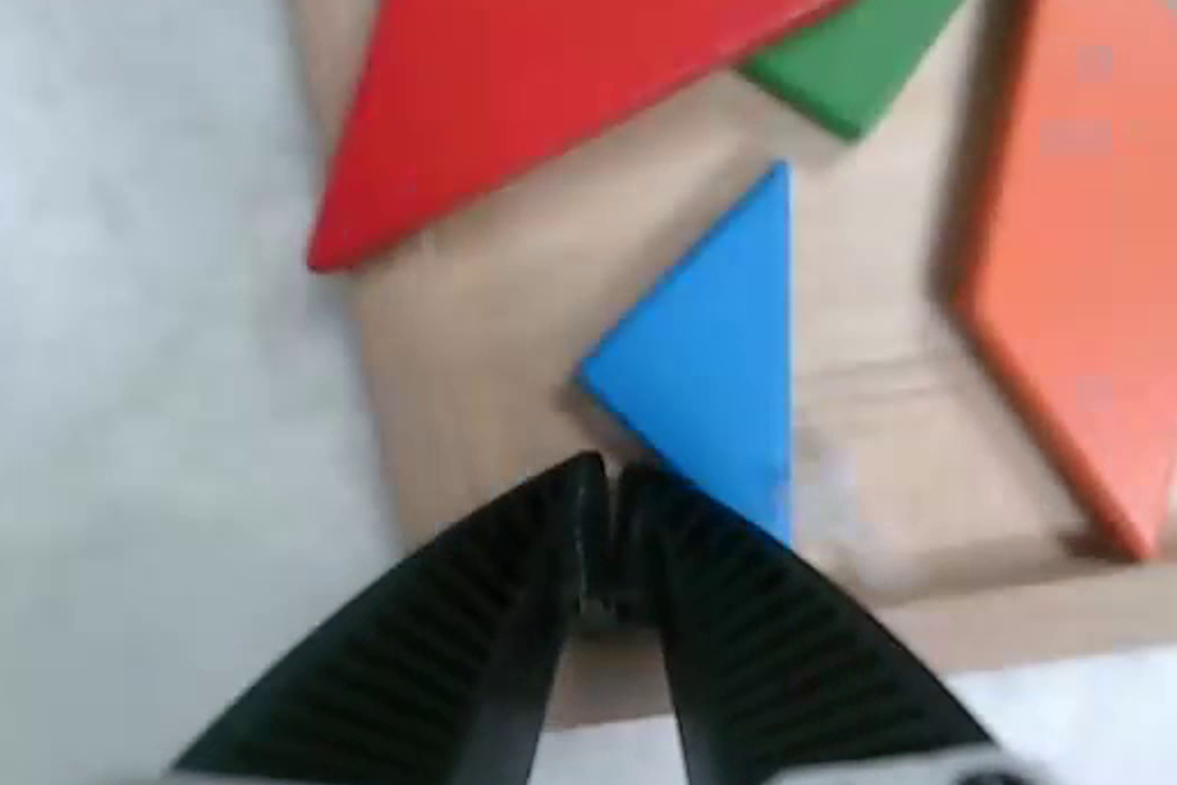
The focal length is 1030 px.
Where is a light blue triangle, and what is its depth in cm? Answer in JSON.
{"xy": [690, 371], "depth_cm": 12.3}
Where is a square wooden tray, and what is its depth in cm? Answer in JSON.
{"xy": [965, 538], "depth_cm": 12.9}
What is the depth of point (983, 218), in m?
0.119
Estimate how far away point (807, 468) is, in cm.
12.9
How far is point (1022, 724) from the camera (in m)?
0.130
